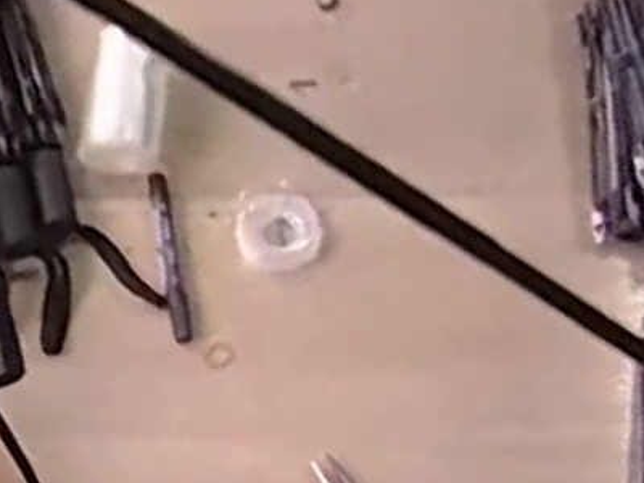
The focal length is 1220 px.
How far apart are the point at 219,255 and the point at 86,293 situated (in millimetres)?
100

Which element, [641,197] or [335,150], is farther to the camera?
[641,197]

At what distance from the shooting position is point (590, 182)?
0.925 m

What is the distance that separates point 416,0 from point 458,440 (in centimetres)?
35.2

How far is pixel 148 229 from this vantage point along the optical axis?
880 mm

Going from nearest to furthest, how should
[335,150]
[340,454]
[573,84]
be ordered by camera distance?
[335,150], [340,454], [573,84]

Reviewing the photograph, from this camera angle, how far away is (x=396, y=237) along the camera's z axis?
883mm

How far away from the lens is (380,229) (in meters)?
0.886

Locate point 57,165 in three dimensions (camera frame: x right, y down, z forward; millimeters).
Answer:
(-194, -56, 884)

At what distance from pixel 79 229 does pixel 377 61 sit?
26.9 centimetres

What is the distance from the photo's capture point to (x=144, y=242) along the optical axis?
2.885 ft

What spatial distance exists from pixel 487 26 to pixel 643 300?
0.242 m

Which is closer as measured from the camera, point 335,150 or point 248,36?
point 335,150

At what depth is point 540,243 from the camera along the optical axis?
3.014 feet

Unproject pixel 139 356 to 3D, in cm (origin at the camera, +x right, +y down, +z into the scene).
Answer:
(-12.9, 8.1, 85.3)

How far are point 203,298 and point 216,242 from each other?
0.043 meters

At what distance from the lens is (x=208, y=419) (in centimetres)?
84.0

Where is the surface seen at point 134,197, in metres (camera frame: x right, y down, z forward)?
(-0.137, -0.033, 0.889)

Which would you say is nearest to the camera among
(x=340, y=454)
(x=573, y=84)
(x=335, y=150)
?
(x=335, y=150)

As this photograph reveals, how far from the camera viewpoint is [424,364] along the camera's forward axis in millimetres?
857

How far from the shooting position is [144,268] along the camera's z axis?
0.875 metres

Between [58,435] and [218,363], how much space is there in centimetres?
12.2
